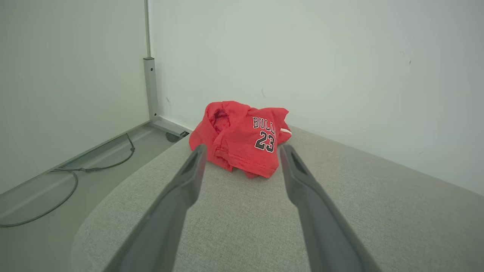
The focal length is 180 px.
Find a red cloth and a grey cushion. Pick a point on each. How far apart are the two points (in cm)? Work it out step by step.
Red cloth: pixel (237, 129), depth ≈ 28.9 cm
Grey cushion: pixel (414, 215), depth ≈ 29.2 cm
Difference in the image plane ≈ 32.6 cm
Depth difference = 29.2 − 28.9 = 0.3 cm
Straight-line distance = √(difference in the image plane² + depth difference²) = √(32.6² + 0.3²) = 32.6 cm
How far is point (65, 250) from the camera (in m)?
0.475
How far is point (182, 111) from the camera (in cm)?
89.3
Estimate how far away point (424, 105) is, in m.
0.503
